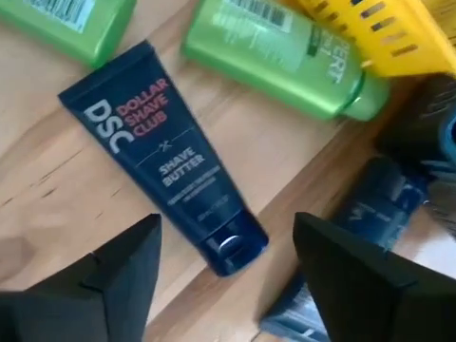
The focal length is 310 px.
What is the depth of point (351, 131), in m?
0.165
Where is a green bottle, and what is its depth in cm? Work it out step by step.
Location: (251, 38)
Edges: (271, 96), (309, 19)
Span in the image = √((309 - 271)² + (96 - 19)²) = 86 px
Actual span ≈ 3.6 cm
Distance = focal length · actual span / span in the image = 310 · 3.6 / 86 = 13.0 cm
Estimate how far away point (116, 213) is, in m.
0.135
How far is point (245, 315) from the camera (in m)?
0.150
